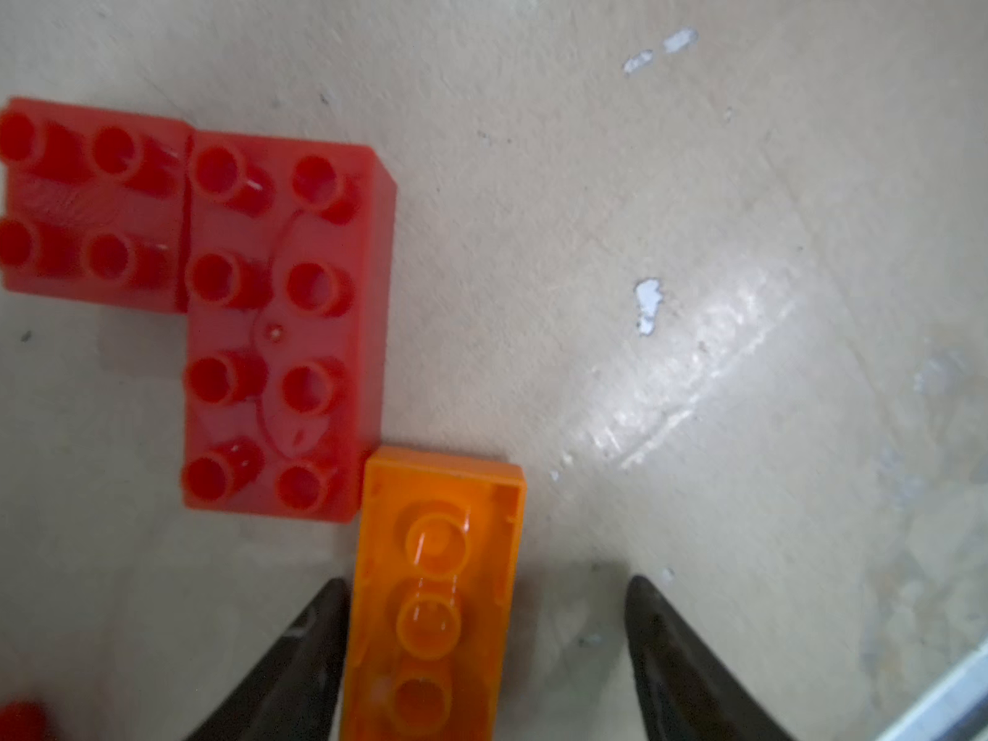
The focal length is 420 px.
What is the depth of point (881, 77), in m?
0.088
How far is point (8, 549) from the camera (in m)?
0.098
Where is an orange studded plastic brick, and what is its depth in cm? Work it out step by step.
Location: (441, 505)
Endpoints: (354, 592), (509, 608)
Size in pixels = sqrt((509 - 354)^2 + (608 - 592)^2) = 156 px
Real size: about 3.0 cm
Distance = focal length * real size / size in pixels = 420 * 3.0 / 156 = 8.1 cm
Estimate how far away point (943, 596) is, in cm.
9.7
